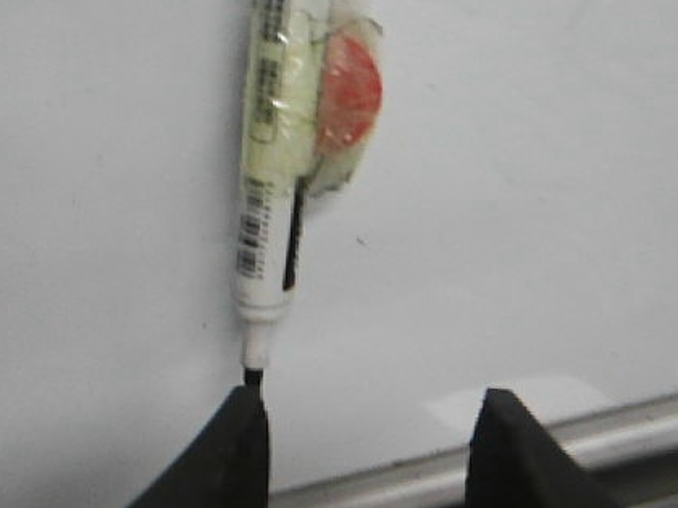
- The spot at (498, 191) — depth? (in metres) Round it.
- 0.20 meters
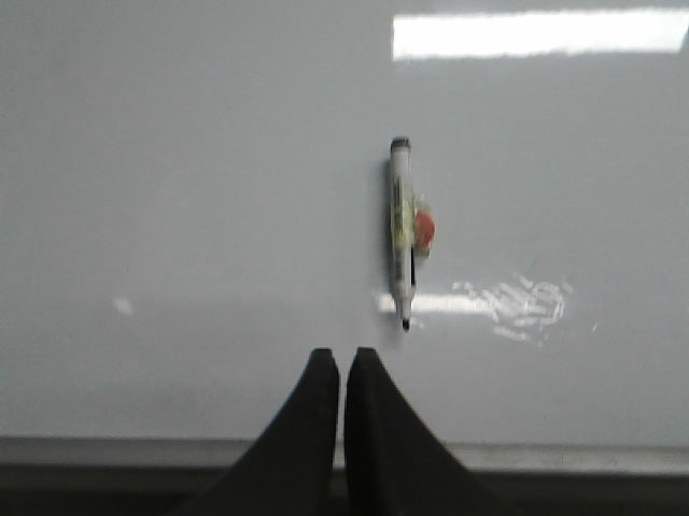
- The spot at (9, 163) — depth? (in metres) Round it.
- 0.39 meters
